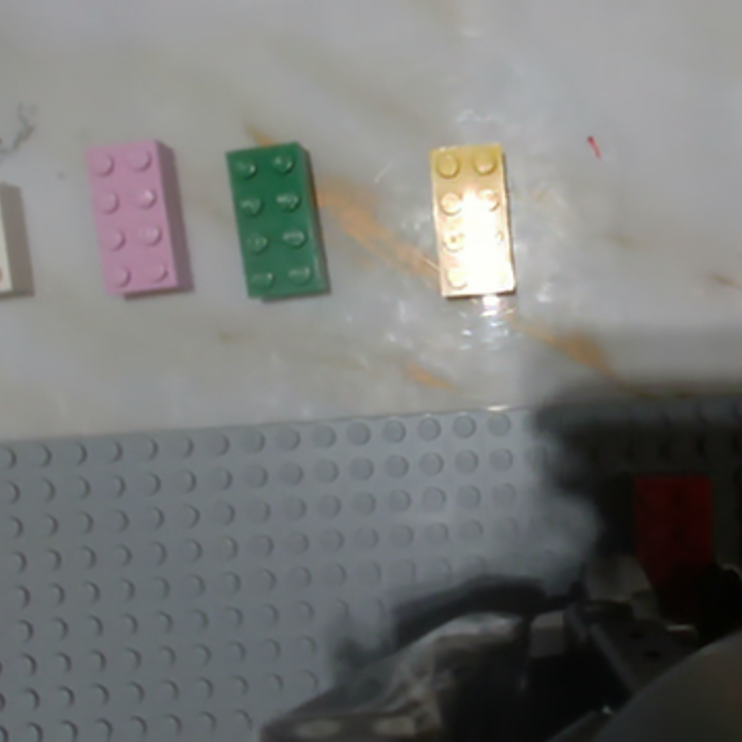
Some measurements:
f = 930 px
Hit the baseplate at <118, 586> sideways toward the farthest side edge of the frame. Which way is that, left or right?
Answer: Right.
If the baseplate should be pushed away from the green brick at <275, 203>, do the fingers go on its left or right side in the camera image?
Answer: Right.
If a laser pointer held at the pink brick at <132, 167> put its dot on the green brick at <275, 203>, in which direction across the image was it shining, right or left?
Answer: Right.
